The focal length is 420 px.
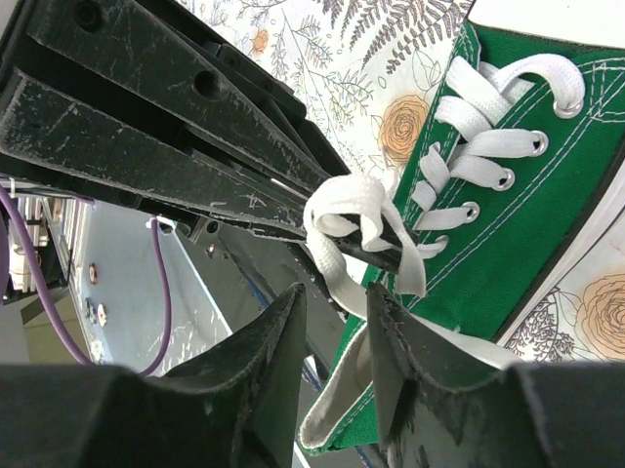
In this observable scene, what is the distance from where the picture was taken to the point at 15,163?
0.126 meters

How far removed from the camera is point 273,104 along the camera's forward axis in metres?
0.162

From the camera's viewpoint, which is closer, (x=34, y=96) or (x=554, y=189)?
(x=34, y=96)

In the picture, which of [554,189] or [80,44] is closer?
[80,44]

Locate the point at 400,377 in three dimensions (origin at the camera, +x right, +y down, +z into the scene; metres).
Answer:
(0.015, 0.025, 0.072)

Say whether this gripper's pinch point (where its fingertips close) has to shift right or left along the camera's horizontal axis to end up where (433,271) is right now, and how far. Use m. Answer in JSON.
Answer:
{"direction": "right", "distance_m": 0.043}

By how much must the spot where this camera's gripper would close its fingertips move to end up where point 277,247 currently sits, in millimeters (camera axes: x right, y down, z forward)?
(-36, -9, 195)

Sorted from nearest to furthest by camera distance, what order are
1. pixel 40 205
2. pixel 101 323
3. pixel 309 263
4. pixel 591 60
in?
1. pixel 591 60
2. pixel 309 263
3. pixel 101 323
4. pixel 40 205

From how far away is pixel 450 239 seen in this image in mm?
171

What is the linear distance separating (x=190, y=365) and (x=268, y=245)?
27.8cm

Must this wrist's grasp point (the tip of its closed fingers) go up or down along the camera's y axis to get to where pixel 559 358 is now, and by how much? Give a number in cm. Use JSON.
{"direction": "down", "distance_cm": 3.7}

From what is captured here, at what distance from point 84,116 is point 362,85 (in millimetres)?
189

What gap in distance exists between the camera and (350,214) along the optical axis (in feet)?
0.417

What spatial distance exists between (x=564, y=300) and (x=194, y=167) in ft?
0.546

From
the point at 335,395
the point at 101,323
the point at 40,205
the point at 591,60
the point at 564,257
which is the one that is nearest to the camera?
the point at 591,60

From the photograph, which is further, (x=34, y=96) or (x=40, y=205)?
(x=40, y=205)

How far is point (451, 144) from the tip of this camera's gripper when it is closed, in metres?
0.074

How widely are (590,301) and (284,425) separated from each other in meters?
0.151

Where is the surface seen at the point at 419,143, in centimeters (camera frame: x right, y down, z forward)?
(4.8, -4.0, 18.7)

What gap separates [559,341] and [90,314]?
2.647 ft

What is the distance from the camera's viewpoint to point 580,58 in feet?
0.457

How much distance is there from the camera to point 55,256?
3.861 feet

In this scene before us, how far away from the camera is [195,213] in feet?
0.578

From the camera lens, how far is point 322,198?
0.119m

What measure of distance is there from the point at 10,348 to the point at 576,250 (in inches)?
101.78

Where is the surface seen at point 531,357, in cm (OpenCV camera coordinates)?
(10.5, 5.9, 19.5)

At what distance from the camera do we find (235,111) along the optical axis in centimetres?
12.6
